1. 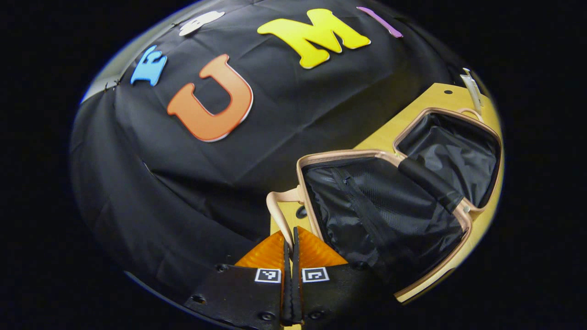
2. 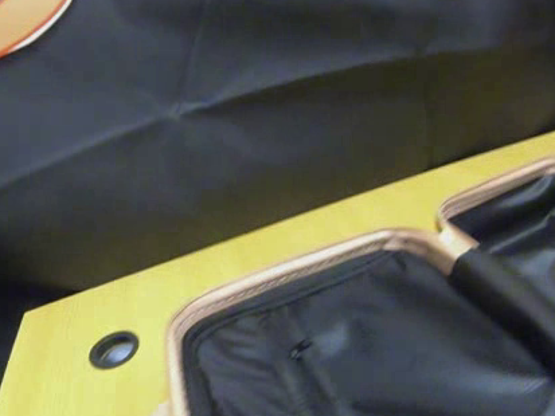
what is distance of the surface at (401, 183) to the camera About 57.9 cm
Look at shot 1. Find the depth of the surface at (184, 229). About 38.3 cm
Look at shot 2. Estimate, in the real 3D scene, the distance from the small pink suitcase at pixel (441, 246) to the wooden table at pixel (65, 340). About 38.0 cm
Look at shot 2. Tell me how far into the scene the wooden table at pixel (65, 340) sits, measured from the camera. About 38.5 cm
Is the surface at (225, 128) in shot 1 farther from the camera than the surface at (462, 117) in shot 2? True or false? False
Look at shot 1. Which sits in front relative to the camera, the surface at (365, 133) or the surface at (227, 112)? The surface at (227, 112)
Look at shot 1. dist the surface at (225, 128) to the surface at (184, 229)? About 45.3 cm
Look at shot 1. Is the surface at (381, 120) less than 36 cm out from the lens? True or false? False
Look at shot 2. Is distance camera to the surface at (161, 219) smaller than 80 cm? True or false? True
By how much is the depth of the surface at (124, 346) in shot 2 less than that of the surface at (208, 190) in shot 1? 14.0 cm
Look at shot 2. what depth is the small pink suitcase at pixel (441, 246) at About 32.4 cm
